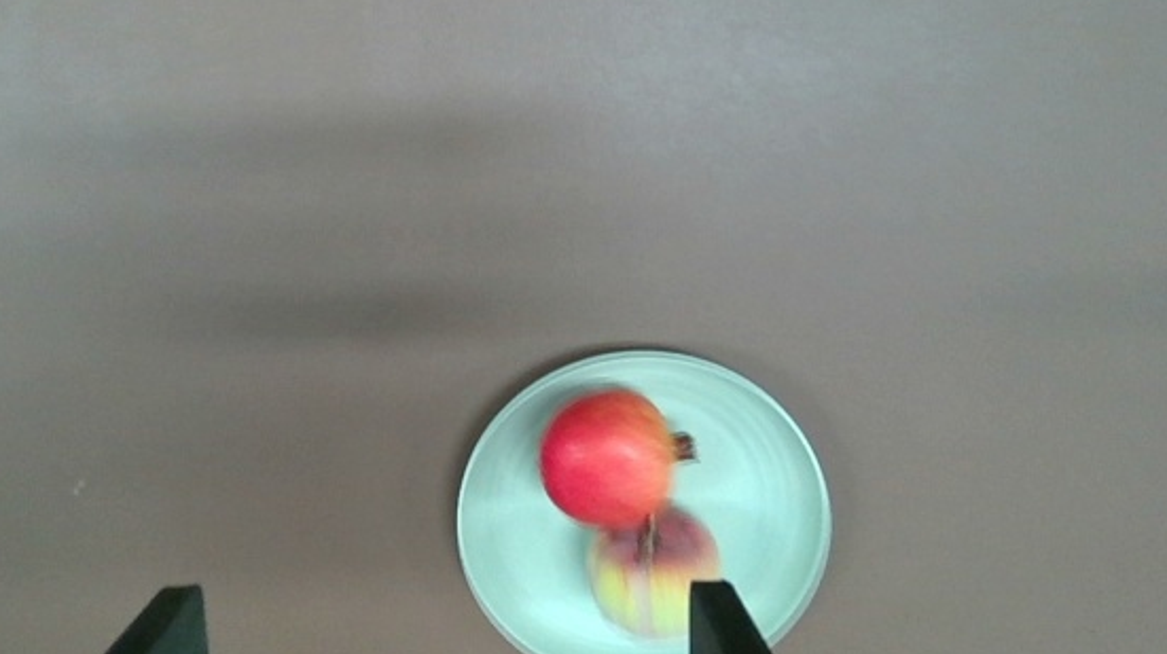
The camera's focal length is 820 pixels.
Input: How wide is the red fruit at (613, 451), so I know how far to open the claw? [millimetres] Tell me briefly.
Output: Probably around 74 mm.
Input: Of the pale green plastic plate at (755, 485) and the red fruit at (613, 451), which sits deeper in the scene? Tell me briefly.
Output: The more distant is the pale green plastic plate.
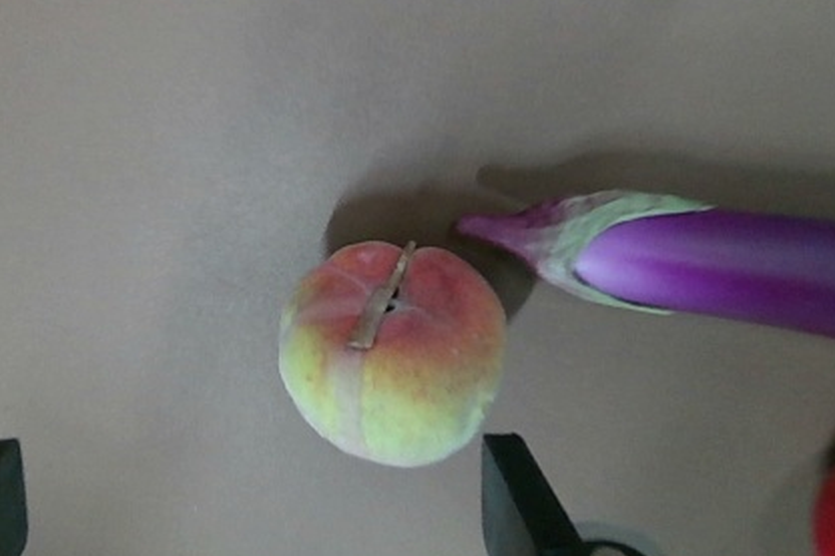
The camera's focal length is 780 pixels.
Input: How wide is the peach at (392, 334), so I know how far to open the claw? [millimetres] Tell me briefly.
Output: Probably around 71 mm.
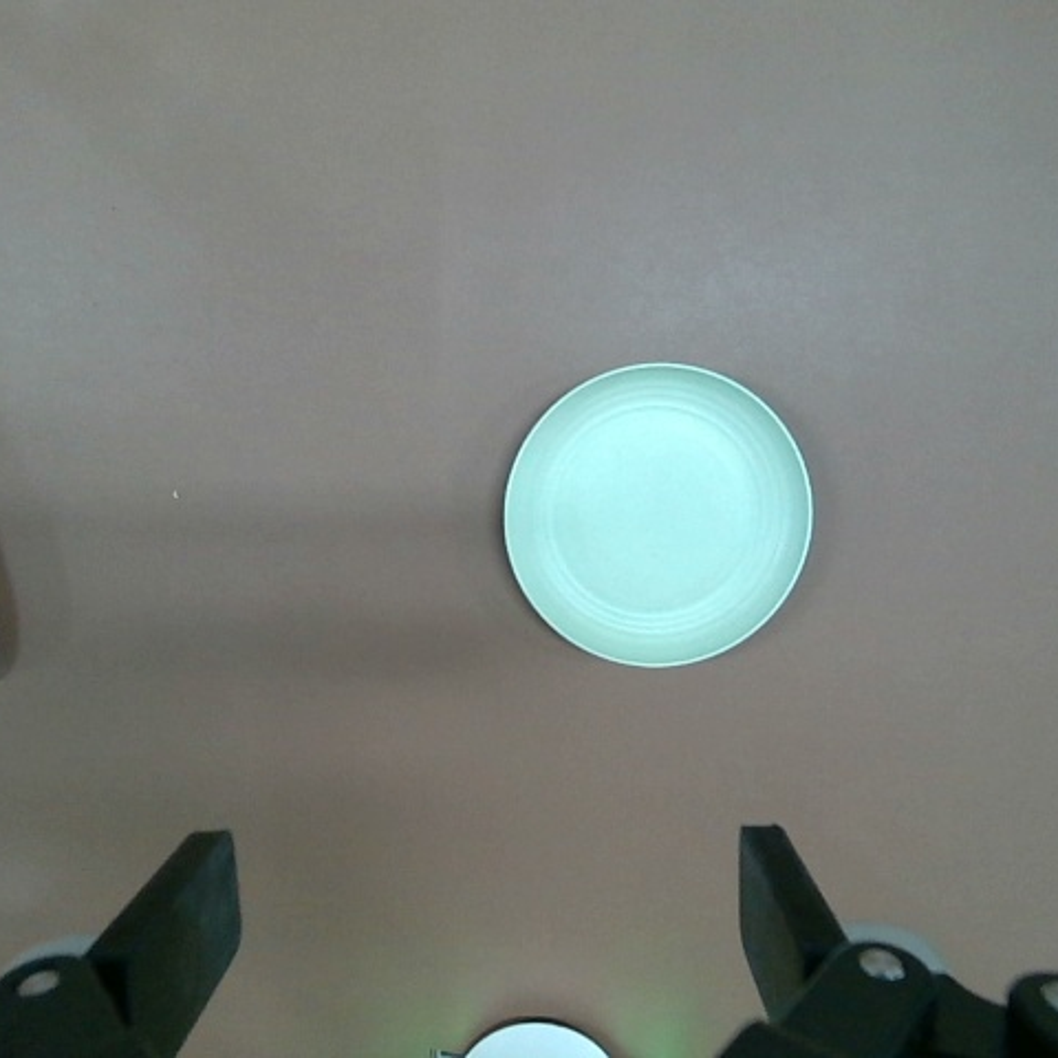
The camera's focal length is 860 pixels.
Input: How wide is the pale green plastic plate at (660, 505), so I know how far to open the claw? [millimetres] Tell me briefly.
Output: Probably around 223 mm.
